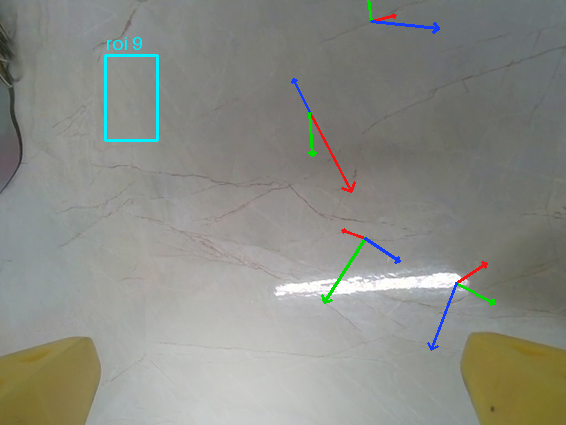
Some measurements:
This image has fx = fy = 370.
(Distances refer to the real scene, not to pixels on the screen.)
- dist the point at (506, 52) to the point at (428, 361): 9.4 centimeters
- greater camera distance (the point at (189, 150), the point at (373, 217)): The point at (189, 150)
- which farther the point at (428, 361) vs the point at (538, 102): The point at (428, 361)
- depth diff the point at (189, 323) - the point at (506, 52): 8.6 centimeters
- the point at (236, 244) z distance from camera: 14.5 centimeters
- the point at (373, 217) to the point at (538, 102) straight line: 5.1 centimeters
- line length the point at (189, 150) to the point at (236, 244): 4.1 centimeters
